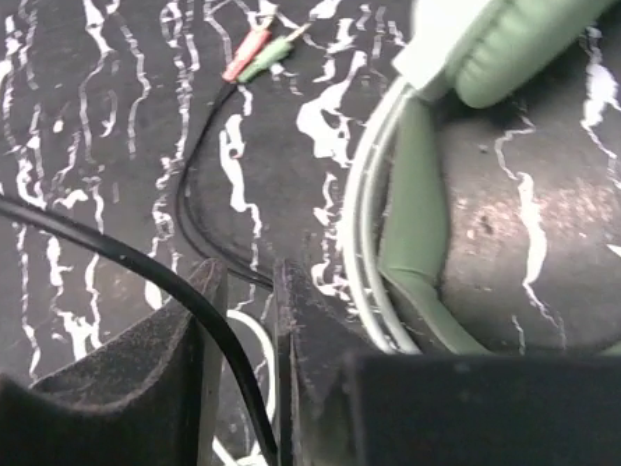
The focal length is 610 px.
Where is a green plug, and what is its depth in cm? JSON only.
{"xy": [275, 53], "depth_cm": 32.1}
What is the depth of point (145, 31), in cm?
35.7
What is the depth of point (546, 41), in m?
0.200
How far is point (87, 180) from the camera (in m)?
0.362
